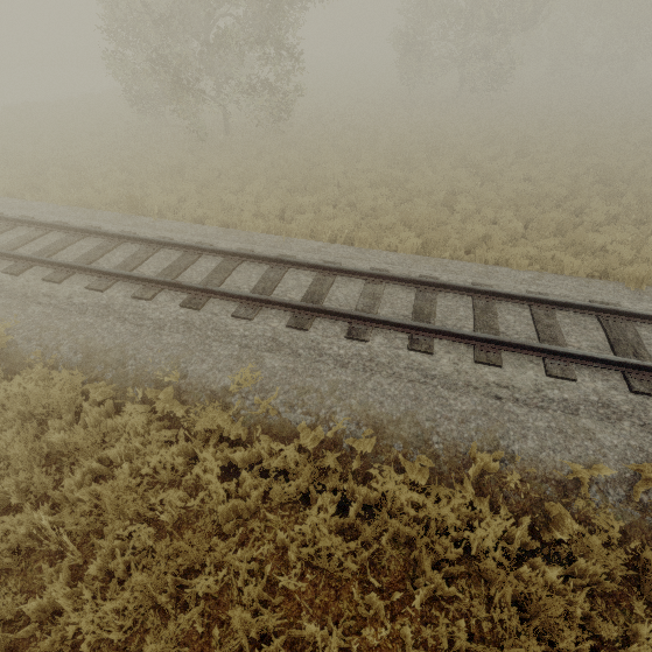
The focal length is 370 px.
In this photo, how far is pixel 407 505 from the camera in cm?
465

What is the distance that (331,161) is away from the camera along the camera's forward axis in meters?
16.0

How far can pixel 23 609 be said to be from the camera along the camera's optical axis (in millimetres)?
3680

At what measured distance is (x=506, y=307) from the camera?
7319mm

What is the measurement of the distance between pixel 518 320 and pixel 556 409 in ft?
6.63

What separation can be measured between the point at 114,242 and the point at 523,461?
960 cm

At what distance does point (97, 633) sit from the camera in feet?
11.5

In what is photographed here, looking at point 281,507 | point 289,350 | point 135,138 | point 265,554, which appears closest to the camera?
point 265,554

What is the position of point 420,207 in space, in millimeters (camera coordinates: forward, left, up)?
(12206, -3047, 3816)

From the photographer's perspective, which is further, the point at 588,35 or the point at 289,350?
the point at 588,35

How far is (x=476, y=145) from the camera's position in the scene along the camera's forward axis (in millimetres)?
17929

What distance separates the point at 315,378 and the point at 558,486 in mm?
3591

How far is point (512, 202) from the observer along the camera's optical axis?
40.4 feet

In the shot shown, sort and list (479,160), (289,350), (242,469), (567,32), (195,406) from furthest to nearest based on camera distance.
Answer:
(567,32)
(479,160)
(289,350)
(195,406)
(242,469)

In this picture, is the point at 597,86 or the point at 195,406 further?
the point at 597,86

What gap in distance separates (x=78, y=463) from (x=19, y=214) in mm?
8887

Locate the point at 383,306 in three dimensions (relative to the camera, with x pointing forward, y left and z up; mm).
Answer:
(7282, -1112, 375)

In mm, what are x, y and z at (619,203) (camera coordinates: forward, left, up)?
(12967, -10023, 4154)

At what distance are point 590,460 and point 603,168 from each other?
1592 cm

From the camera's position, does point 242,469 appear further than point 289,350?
No

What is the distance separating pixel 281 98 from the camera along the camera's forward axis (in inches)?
695

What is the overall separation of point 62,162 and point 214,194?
276 inches

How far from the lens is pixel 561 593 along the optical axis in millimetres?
3984
